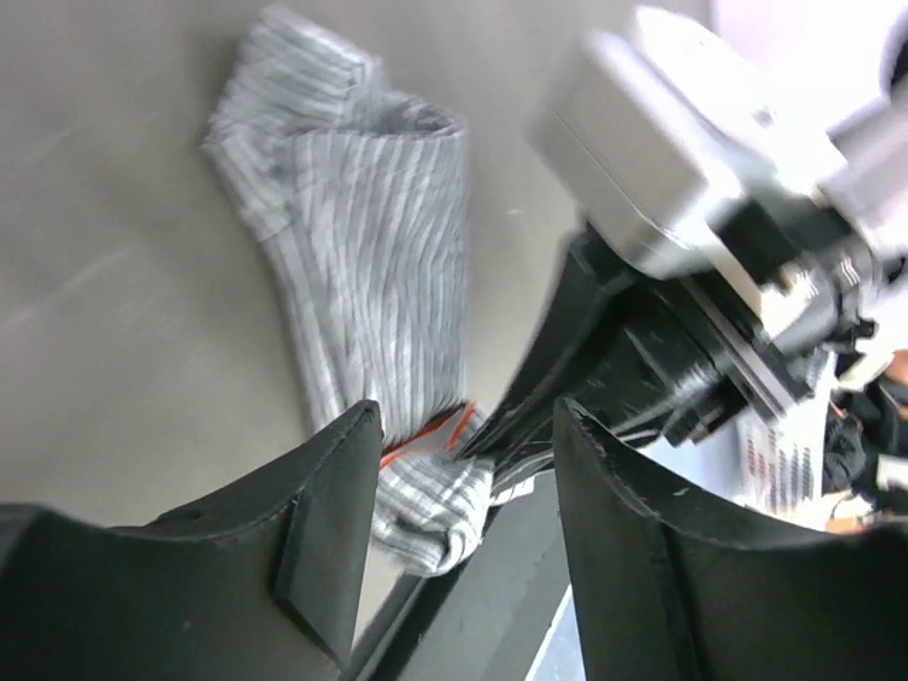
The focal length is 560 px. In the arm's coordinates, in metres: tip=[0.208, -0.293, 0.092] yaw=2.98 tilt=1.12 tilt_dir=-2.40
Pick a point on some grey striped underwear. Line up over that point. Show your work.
Grey striped underwear: pixel (342, 169)
Where the gripper would land: (288, 383)
Error right in the image ≈ 0.010 m
Error up in the image ≈ 0.075 m
Image right, in the arm's axes = (cos(yaw), sin(yaw)) = (cos(2.98), sin(2.98)) = (-0.987, 0.161)
Image up, in the arm's axes = (-sin(yaw), cos(yaw)) = (-0.161, -0.987)
Move = error right × image right + error up × image up = 0.010 × (-0.987, 0.161) + 0.075 × (-0.161, -0.987) = (-0.022, -0.072) m
New position = tip + move = (0.208, -0.293) + (-0.022, -0.072) = (0.186, -0.365) m
Length of the move = √((-0.022)² + (-0.072)²) = 0.075 m
Lined up to begin with (within 0.02 m)? 0.075 ≥ 0.02, so no
